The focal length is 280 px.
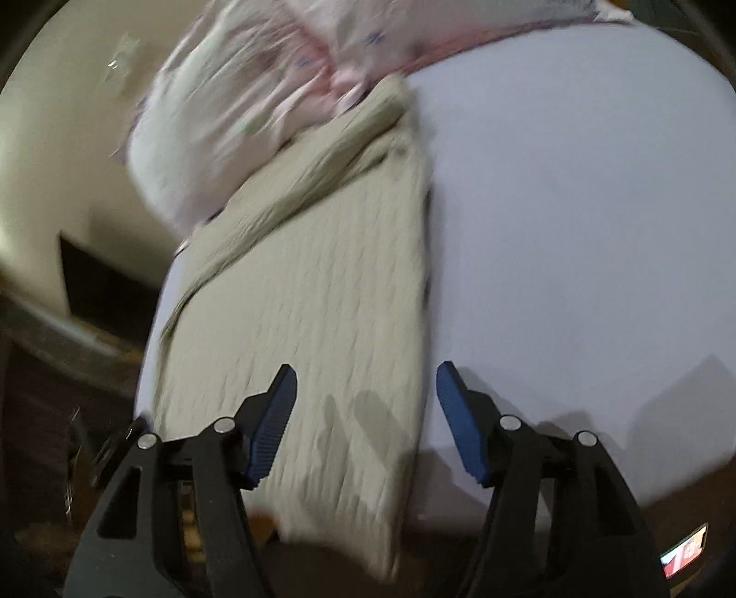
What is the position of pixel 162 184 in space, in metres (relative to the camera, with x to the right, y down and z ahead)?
(-0.408, -0.229, 0.401)

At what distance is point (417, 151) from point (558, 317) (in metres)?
0.155

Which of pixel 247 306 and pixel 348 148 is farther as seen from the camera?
pixel 247 306

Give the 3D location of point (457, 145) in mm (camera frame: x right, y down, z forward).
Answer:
(61, -115, 176)

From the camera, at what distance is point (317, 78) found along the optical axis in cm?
30.6

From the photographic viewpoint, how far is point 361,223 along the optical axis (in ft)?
0.649

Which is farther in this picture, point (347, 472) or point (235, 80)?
point (235, 80)

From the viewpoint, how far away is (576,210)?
114mm

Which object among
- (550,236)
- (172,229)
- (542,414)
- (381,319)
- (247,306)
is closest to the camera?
(542,414)

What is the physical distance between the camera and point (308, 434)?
0.527 feet

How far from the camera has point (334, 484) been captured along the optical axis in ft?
0.451

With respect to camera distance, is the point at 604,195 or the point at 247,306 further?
the point at 247,306

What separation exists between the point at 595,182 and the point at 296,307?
0.217 m

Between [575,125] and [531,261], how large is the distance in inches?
4.40

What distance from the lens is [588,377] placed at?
0.091m

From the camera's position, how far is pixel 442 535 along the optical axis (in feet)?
0.321

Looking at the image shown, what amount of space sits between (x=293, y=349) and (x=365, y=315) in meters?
0.065

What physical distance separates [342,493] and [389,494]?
1.21 inches

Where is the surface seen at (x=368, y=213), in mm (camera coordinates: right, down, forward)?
(-3, -64, 197)

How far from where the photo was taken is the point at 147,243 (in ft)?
2.603

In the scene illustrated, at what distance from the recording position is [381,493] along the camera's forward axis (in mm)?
121

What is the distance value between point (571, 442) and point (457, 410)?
0.137 feet

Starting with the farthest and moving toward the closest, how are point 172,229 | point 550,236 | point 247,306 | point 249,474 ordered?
point 172,229 > point 247,306 > point 550,236 > point 249,474
